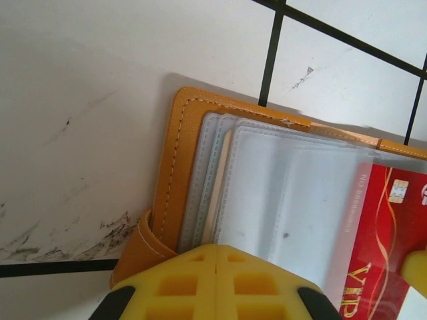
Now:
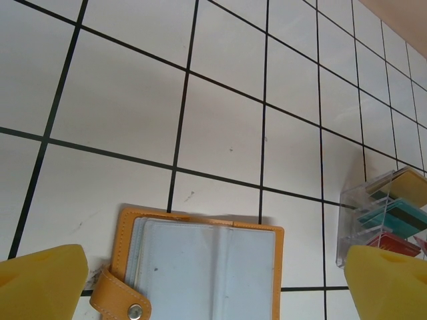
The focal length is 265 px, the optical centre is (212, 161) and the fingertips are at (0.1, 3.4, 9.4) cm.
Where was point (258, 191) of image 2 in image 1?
[417, 81]
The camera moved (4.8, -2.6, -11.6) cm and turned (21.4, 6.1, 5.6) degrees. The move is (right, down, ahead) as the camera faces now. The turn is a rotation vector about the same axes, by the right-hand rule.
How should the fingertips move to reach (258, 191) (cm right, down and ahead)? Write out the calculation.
Match in image 1: (417, 81)
Lens distortion: small
Without the rotation = (417, 81) rotated by (-21.4, -6.1, -5.6) degrees = (364, 168)
Disparity in x = 364 - 258 = 106 px
Pixels from centre = 364 - 212 = 152 px
Depth = (focal length * move right - pixels from centre * move ahead) / disparity = (265 * 4.8 - 152 * (-11.6)) / 106 = (1272 - (-1763.2)) / 106 = 3035.2 / 106 = 28.6 cm
Right of the camera = (x - centre x) * depth / focal length = (258 - 212) * 28.6 / 265 = 5.0 cm
Down from the camera = (y - centre y) * depth / focal length = (191 - 161) * 28.6 / 265 = 3.2 cm
From the fingertips = (right, down, depth) - fingertips = (5.0, 3.2, 28.6) - (0.1, 3.4, 9.4) = (4.9, -0.2, 19.2) cm
Between the fingers? no
